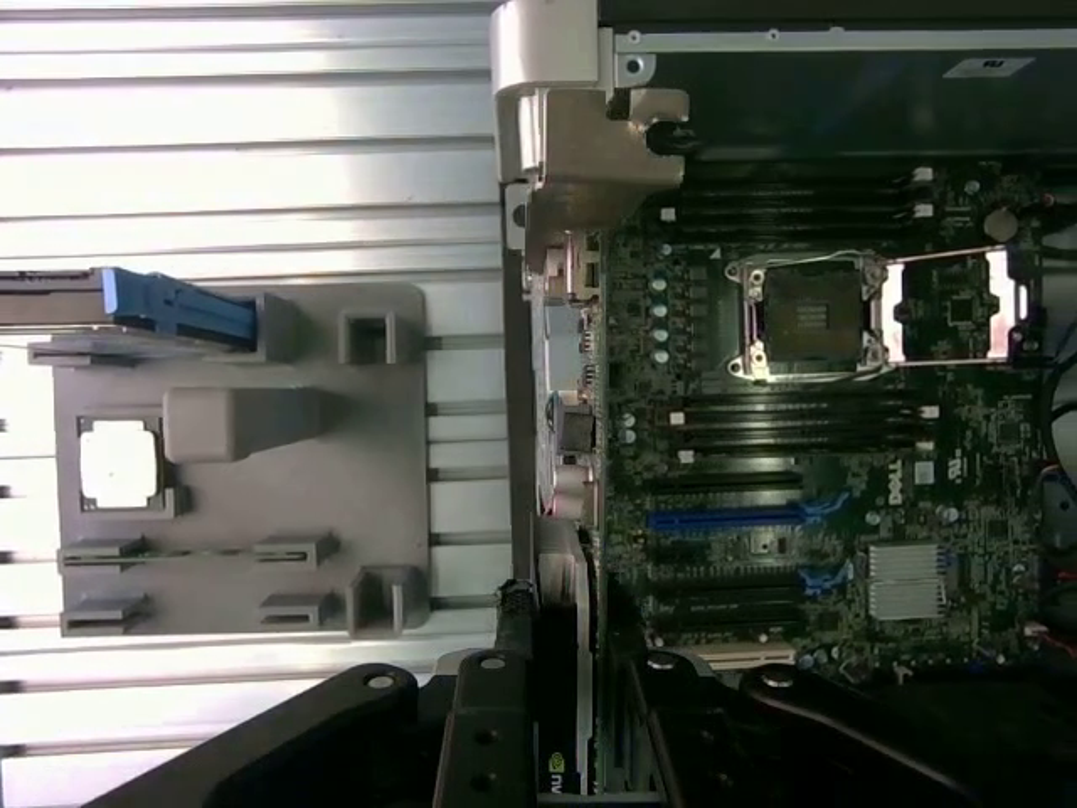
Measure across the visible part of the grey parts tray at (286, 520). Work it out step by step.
True size ≈ 21.5 cm
Edges: (59, 465), (425, 458)
Size in the image = √((425 − 59)² + (465 − 458)²) = 366 px
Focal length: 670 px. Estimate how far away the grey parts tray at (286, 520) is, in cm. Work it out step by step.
Distance from the camera = focal length × true size ÷ size in the image = 670 × 21.5 ÷ 366 = 39.4 cm
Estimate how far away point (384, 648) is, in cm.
40.6
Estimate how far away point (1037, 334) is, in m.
0.393
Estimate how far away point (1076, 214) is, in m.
0.405
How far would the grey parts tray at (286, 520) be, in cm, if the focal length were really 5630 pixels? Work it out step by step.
Distance from the camera = focal length × true size ÷ size in the image = 5630 × 21.5 ÷ 366 = 330.7 cm
